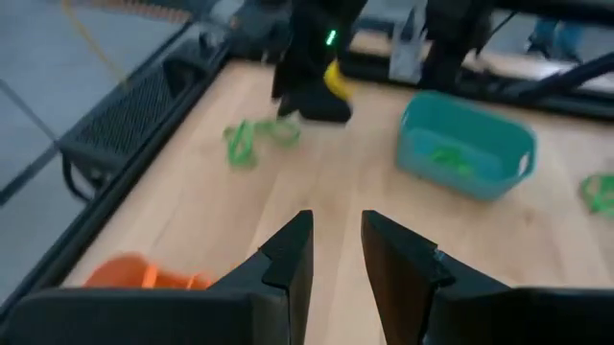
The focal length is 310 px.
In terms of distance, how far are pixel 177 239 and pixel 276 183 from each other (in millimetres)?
127

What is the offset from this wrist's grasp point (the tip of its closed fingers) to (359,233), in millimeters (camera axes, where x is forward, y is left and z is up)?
(231, -44, -45)

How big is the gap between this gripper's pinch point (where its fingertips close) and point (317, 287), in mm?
210

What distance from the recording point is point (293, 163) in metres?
0.402

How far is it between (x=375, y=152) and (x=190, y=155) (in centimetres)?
24.4

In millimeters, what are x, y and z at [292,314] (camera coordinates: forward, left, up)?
(61, 3, -28)

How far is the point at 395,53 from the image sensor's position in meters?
0.551

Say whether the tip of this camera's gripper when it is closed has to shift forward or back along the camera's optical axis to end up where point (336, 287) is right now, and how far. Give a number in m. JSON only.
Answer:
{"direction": "forward", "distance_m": 0.190}

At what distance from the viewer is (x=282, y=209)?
0.355 metres

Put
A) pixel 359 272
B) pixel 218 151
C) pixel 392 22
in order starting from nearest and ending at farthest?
1. pixel 359 272
2. pixel 218 151
3. pixel 392 22

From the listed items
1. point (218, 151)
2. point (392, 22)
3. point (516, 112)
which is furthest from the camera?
point (392, 22)

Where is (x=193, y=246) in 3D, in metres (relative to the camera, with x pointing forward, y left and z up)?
(0.319, 0.120, -0.074)

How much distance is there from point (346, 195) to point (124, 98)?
2.693 feet

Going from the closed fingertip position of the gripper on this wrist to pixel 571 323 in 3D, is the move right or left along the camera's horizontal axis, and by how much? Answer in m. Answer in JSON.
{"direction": "right", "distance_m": 0.020}

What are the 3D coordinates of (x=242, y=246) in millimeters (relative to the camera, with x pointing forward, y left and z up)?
(322, 70, -74)

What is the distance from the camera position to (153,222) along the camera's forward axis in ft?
1.098

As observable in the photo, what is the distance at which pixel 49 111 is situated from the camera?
1732 millimetres

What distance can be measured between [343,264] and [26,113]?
7.079 feet

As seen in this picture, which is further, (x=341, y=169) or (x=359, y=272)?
(x=341, y=169)

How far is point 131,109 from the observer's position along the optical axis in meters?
0.859

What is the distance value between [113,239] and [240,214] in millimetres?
131

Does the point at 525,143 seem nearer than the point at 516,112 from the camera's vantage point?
Yes

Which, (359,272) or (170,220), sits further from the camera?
(170,220)

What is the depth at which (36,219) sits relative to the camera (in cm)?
128.0

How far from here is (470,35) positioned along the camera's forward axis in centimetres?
44.0

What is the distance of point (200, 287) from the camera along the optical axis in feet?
0.838

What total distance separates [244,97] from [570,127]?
0.509 m
